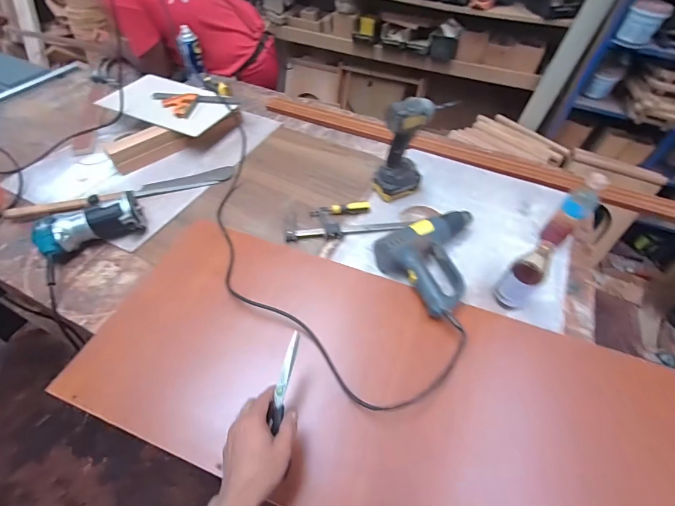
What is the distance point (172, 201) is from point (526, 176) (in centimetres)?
94.3

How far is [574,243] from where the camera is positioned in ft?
2.592

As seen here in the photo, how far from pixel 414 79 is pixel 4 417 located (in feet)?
8.339

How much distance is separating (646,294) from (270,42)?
7.294 ft

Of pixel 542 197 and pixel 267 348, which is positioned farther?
pixel 542 197

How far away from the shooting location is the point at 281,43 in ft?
6.869

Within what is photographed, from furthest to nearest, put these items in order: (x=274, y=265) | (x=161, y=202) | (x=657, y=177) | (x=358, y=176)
(x=657, y=177)
(x=358, y=176)
(x=161, y=202)
(x=274, y=265)

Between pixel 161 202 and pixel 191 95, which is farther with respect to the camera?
pixel 191 95

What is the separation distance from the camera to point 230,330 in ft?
2.072

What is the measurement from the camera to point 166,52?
1.162 metres

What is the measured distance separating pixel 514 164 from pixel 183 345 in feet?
3.174

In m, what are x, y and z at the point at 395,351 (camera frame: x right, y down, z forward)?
(0.107, 0.183, 0.629)

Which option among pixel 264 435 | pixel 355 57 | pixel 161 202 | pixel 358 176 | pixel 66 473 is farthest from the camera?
pixel 355 57

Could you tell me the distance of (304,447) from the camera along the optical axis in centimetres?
51.9

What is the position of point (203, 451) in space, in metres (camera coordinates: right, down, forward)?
(-0.202, 0.299, 0.509)

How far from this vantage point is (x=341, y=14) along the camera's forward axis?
1843 mm

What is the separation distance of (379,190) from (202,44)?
88.8 cm

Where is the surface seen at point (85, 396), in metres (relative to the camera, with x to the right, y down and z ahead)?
(-0.410, 0.234, 0.550)

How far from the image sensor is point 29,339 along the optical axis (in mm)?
1463

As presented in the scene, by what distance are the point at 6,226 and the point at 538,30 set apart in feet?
6.937

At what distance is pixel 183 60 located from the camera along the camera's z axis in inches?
46.53

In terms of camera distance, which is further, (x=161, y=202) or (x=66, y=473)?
(x=66, y=473)

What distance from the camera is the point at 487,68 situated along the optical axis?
1.785m
